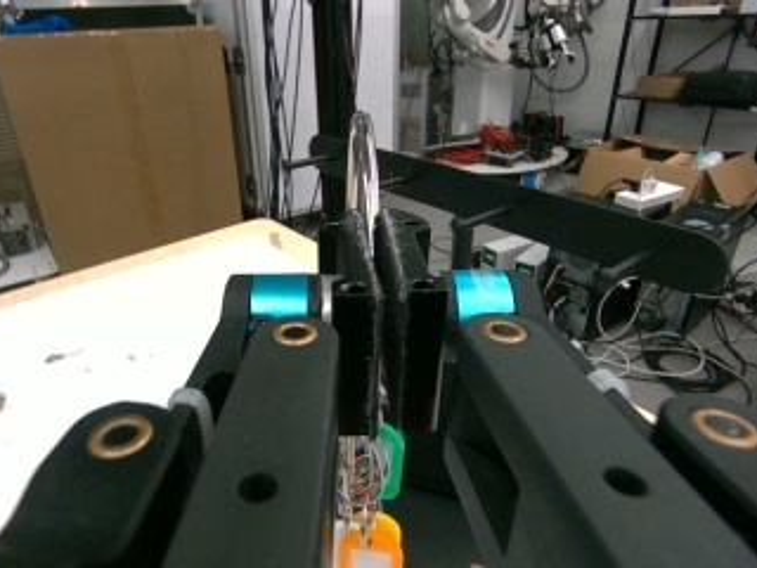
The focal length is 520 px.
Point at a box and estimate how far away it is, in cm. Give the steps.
Pixel: (114, 93)
Opposite edges: (25, 156), (228, 98)
Span in pixels = √((228 − 25)² + (156 − 98)²) = 211 px
Actual span ≈ 72.1 cm
Depth = focal length × actual span ÷ span in pixels = 520 × 72.1 ÷ 211 = 177.7 cm
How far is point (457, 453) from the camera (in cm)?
8.5
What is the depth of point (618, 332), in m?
1.575
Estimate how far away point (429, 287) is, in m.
0.087
